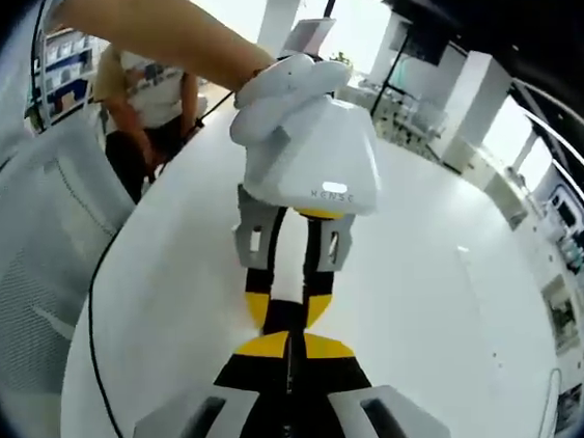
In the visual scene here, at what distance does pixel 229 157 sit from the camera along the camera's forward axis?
38.3 cm

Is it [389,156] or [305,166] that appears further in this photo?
[389,156]

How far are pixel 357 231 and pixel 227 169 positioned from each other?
23.5 centimetres

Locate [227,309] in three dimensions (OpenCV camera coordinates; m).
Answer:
(-0.065, 0.091, 0.202)

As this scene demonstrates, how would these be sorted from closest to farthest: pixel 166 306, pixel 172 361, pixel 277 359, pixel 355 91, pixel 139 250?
pixel 277 359, pixel 172 361, pixel 166 306, pixel 139 250, pixel 355 91

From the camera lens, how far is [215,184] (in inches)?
12.74

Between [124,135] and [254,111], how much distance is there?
898mm

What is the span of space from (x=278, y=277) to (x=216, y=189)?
6.54 inches

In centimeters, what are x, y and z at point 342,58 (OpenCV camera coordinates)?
(68.5, -218.8, 234.5)

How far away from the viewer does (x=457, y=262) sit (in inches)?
13.38

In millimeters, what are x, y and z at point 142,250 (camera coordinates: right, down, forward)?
(-179, 36, 217)

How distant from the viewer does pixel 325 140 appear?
8.9 cm

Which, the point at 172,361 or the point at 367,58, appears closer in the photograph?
the point at 172,361

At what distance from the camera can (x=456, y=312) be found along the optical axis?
25.6 centimetres

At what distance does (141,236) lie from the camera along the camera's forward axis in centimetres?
22.9

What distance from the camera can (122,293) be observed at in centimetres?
17.6

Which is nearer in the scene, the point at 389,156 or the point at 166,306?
the point at 166,306

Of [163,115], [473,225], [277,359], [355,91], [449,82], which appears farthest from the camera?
[449,82]

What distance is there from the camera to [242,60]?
5.99 inches

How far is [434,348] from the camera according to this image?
0.688ft

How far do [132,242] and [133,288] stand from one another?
0.064 meters

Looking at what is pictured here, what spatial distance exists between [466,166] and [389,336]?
3550 millimetres

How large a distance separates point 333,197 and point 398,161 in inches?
23.36
